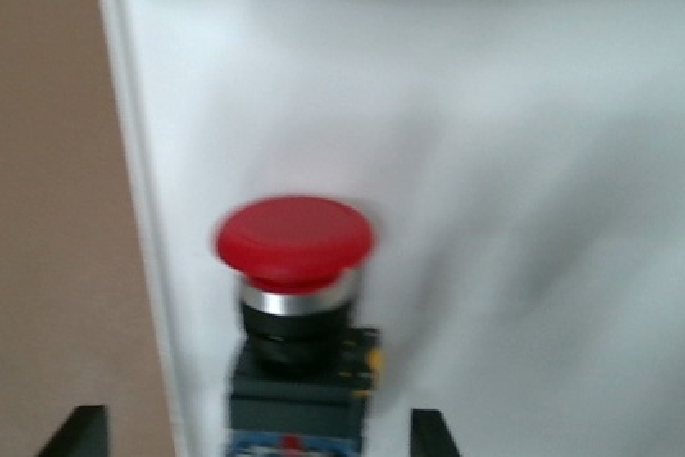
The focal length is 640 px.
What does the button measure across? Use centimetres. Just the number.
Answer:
4.2
